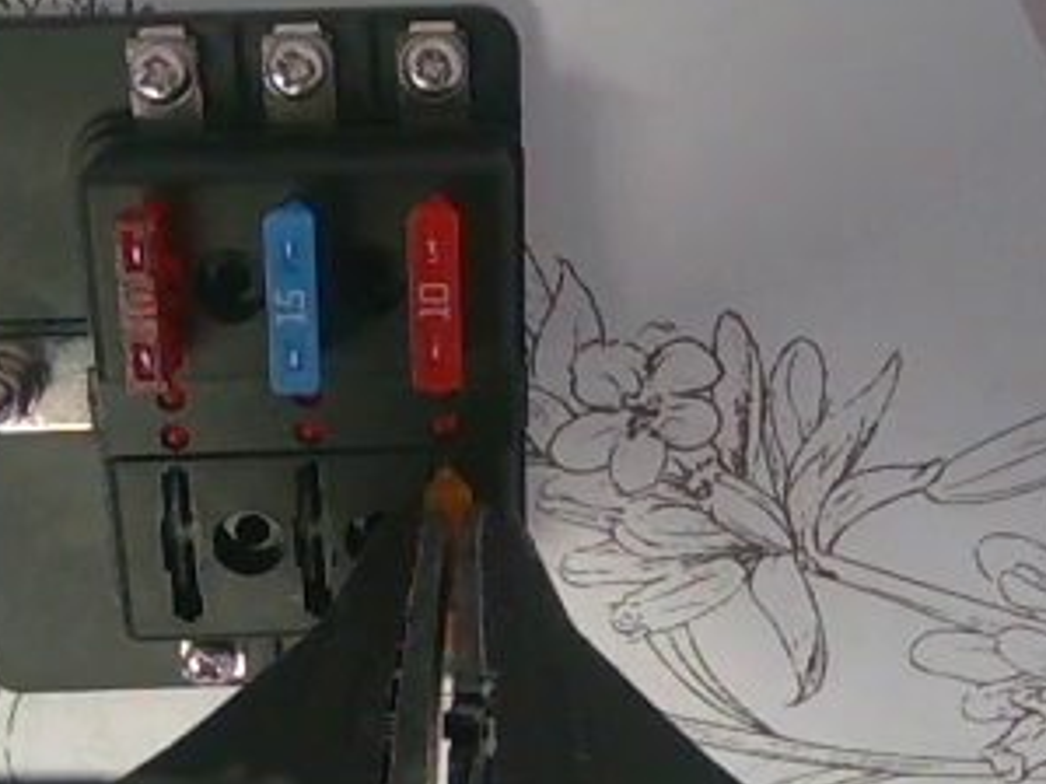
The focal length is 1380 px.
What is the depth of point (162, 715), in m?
0.187
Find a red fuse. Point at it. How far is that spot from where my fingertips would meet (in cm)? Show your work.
Where the fingertips would meet: at (409, 546), depth ≈ 14.9 cm
Red fuse: at (432, 232), depth ≈ 14.5 cm
Forward = object depth - fingertip depth = 14.5 - 14.9 = -0.4 cm
Right of the fingertips ≈ 0.2 cm
Down from the fingertips ≈ -3.3 cm
Total distance = √(forward² + right² + down²) = √((-0.4)² + 0.2² + (-3.3)²) = 3.3 cm
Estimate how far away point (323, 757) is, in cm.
8.1
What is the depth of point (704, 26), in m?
0.162
